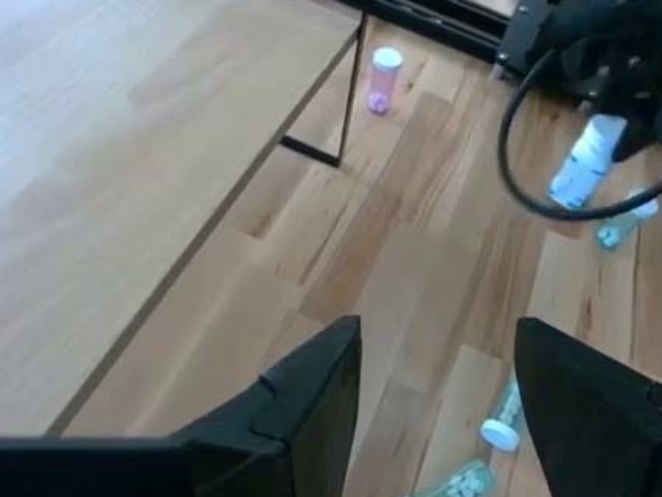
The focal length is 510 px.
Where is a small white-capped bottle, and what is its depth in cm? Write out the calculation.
Pixel: (586, 165)
Endpoints: (572, 149), (606, 171)
Span in the image = sqrt((606 - 572)^2 + (171 - 149)^2) = 40 px
Physical span: about 3.4 cm
Depth = focal length * physical span / span in the image = 510 * 3.4 / 40 = 43.4 cm
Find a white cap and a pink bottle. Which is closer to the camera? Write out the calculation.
White cap: pixel (499, 434), depth: about 34.5 cm
Pink bottle: pixel (389, 58), depth: about 46.1 cm
Compare the depths: 34.5 < 46.1
Closer to the camera: white cap
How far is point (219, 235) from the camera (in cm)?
40.2
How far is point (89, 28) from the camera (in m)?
0.288
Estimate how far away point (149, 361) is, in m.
0.343
